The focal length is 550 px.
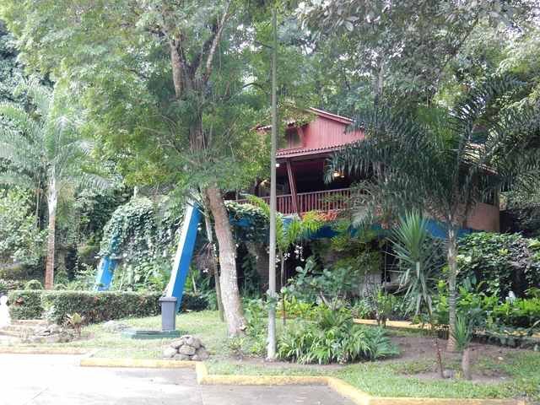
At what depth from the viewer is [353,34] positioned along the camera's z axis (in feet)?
31.4

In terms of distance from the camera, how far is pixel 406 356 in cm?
955

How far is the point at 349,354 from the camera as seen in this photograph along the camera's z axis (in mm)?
9445

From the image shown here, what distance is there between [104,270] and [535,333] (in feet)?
47.0

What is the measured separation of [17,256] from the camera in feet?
72.3

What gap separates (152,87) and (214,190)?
2.53 metres

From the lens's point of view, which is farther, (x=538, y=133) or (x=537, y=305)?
(x=537, y=305)

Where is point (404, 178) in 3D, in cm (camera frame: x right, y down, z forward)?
(233, -42, 961)

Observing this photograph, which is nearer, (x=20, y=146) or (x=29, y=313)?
(x=29, y=313)

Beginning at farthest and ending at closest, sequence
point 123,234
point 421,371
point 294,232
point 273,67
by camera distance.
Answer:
point 123,234 > point 294,232 > point 273,67 > point 421,371

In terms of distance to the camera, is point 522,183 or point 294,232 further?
point 294,232

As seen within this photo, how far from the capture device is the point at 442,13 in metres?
9.22

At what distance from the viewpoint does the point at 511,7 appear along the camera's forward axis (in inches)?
290

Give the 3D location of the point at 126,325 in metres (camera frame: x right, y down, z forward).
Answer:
(-3.60, 3.08, 13.88)

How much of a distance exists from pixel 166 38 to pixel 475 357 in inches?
314

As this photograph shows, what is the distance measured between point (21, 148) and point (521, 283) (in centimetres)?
1756

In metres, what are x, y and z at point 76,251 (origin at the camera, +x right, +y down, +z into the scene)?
(-9.16, 2.29, 26.20)

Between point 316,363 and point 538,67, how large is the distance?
10.1 m

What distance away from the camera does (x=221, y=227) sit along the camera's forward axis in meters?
11.8

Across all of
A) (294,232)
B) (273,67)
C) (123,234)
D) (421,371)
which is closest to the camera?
(421,371)

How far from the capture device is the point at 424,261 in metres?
8.09

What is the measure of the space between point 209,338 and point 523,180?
6921 millimetres

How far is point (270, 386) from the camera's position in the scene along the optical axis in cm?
820
